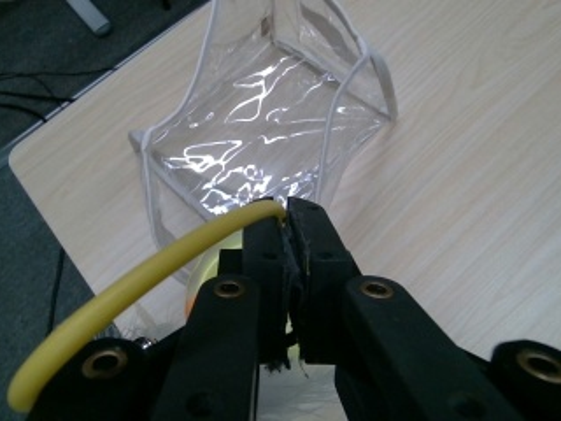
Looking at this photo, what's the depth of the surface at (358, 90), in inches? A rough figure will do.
Seen from the camera, the surface at (358, 90) lies at a depth of 19 inches.

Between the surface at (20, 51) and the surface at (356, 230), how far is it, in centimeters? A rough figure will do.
The direct distance between the surface at (356, 230) and the surface at (20, 51) works out to 156 centimeters.

